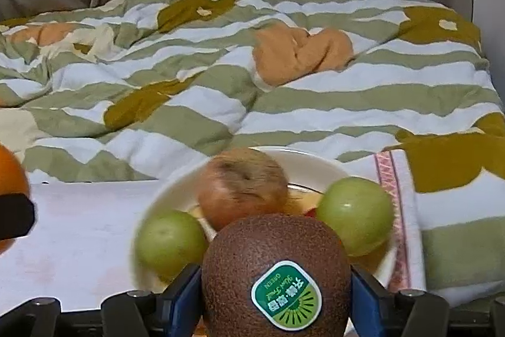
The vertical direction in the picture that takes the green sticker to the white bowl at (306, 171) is up.
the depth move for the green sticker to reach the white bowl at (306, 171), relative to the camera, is farther
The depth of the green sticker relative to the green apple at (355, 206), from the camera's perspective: closer.
